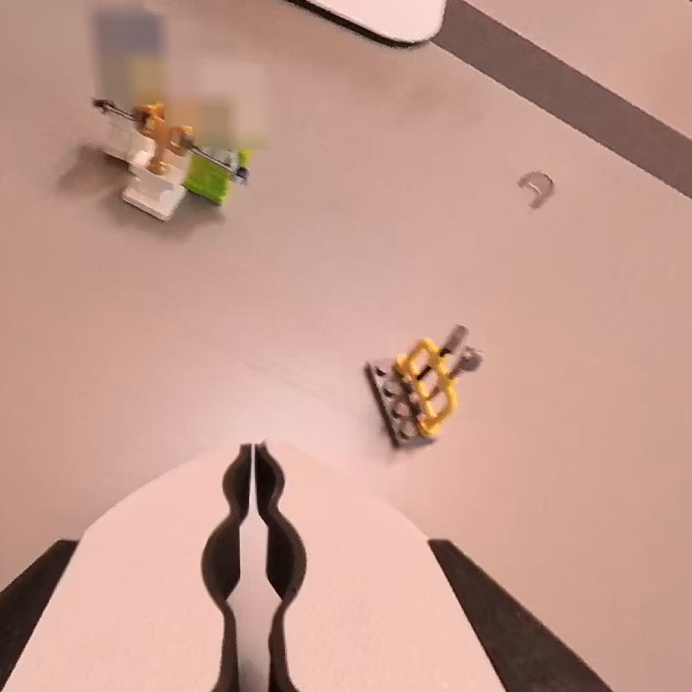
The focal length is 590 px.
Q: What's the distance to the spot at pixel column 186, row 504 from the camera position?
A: 9.7 centimetres
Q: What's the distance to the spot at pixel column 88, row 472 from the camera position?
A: 15.5 centimetres
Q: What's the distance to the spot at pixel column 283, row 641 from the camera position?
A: 7.1 centimetres
